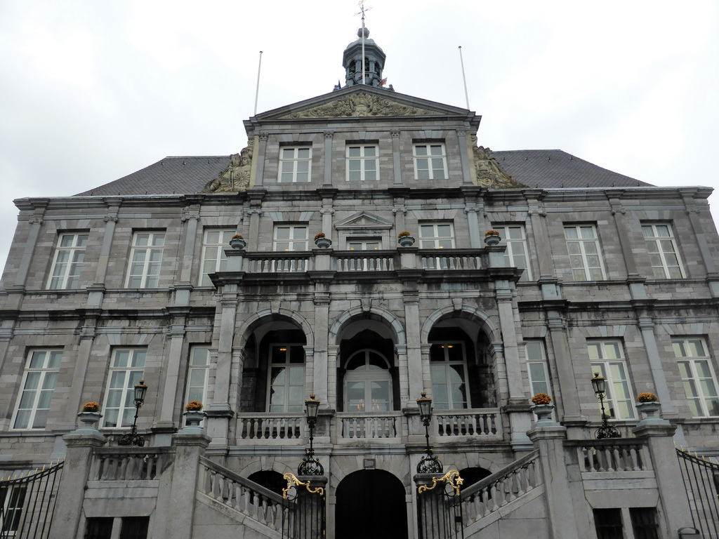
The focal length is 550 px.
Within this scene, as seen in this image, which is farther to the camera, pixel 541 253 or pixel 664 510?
pixel 541 253

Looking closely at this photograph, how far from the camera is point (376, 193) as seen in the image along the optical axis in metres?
22.2

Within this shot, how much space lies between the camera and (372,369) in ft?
65.2

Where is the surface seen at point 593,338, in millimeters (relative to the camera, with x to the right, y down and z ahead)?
(8873, 2621, 20781)

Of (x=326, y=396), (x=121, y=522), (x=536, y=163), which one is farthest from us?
(x=536, y=163)

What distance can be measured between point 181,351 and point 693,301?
1958cm

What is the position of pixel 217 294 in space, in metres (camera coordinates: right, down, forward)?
(-4.63, 0.81, 17.86)

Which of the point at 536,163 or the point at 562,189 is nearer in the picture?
the point at 562,189

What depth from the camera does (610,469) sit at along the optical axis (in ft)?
38.6

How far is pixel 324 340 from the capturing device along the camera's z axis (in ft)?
55.2

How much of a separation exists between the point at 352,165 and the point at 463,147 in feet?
15.6

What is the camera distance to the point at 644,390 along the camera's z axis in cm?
1964

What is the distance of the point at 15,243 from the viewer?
74.5 ft

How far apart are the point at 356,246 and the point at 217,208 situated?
6255 mm

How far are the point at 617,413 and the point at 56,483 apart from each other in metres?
19.0

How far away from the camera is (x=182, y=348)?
20453 mm

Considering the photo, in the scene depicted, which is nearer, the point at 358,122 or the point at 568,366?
the point at 568,366

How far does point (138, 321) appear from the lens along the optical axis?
69.3 ft

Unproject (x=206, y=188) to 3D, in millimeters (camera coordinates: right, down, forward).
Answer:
(-6596, -3487, 23578)

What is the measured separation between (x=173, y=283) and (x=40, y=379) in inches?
232

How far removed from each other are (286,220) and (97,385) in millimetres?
9302

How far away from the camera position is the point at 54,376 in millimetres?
20484

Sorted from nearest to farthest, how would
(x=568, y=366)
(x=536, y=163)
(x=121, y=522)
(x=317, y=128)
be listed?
(x=121, y=522) < (x=568, y=366) < (x=317, y=128) < (x=536, y=163)
